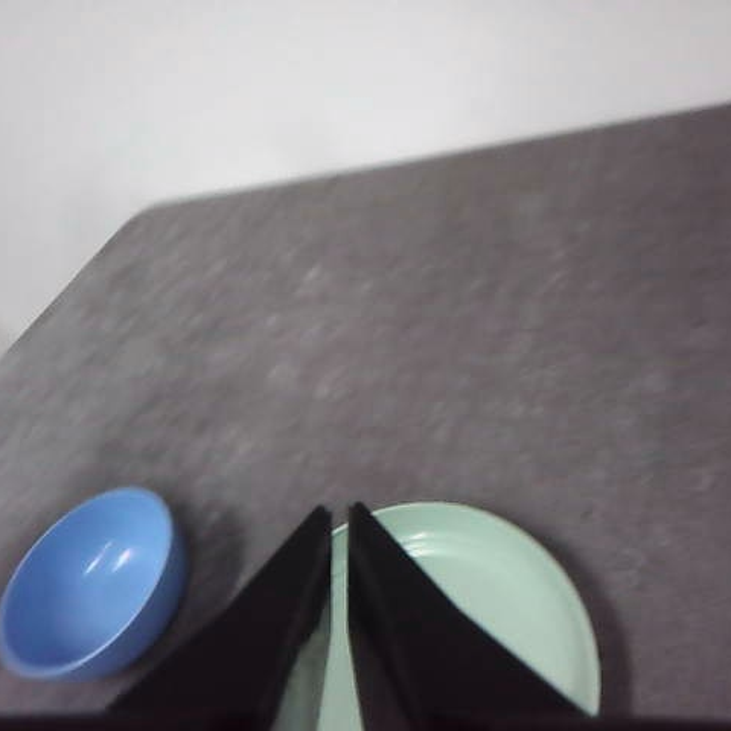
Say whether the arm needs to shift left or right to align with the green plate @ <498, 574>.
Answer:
right
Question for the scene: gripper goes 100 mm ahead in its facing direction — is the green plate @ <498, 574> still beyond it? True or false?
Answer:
true
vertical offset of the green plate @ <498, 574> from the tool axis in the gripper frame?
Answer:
182 mm down
